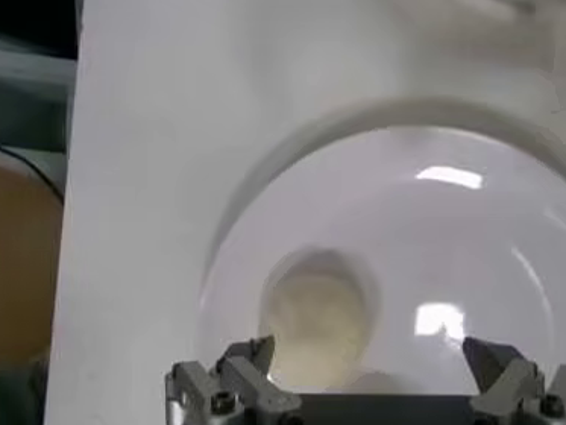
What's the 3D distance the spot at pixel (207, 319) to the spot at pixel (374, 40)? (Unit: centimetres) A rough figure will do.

roughly 23 cm

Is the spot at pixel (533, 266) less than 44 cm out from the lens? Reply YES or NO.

YES

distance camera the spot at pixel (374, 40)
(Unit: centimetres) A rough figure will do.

roughly 36 cm

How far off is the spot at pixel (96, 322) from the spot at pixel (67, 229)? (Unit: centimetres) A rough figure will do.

roughly 7 cm

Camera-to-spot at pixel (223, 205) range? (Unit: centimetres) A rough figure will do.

roughly 38 cm

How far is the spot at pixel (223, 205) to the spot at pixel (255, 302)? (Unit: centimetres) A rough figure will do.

roughly 8 cm

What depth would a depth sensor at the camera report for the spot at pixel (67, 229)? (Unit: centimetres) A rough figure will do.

roughly 40 cm

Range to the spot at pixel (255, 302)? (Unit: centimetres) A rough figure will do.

roughly 36 cm

